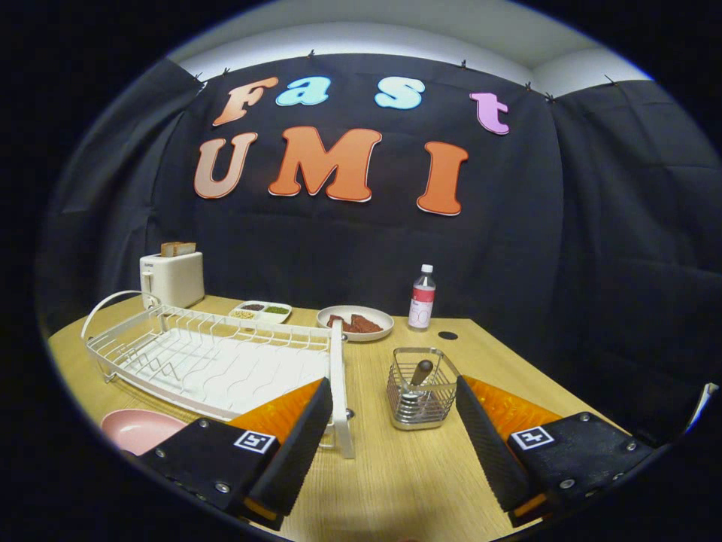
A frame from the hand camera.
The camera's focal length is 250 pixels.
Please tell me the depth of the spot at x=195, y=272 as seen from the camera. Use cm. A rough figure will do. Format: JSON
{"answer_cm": 62}

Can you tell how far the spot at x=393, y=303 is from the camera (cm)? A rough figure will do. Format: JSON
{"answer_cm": 78}

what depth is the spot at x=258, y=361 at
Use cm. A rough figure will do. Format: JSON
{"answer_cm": 38}

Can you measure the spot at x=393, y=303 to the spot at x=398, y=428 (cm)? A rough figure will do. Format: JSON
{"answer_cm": 54}

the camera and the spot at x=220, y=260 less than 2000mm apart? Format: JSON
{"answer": true}

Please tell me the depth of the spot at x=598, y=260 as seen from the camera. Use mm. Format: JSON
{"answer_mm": 533}

